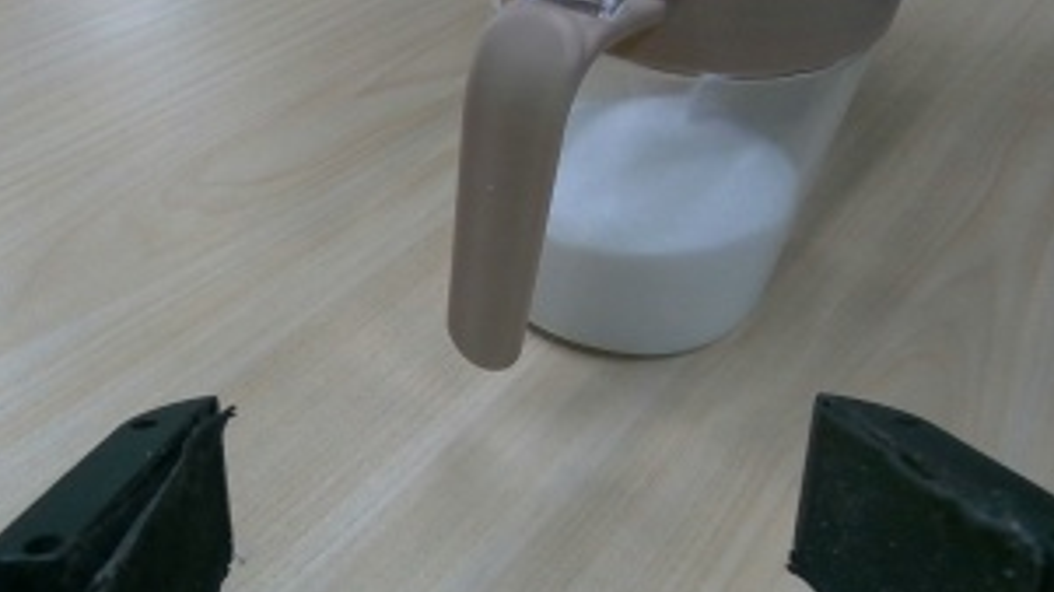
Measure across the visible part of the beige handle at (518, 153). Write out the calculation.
Actual size ≈ 6.0 cm
Edges: (449, 318), (577, 14)
Size in the image = √((577 - 449)² + (318 - 14)²) = 330 px
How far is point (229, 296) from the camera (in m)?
0.203
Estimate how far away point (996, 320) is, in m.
0.204
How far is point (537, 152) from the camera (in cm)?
12.2
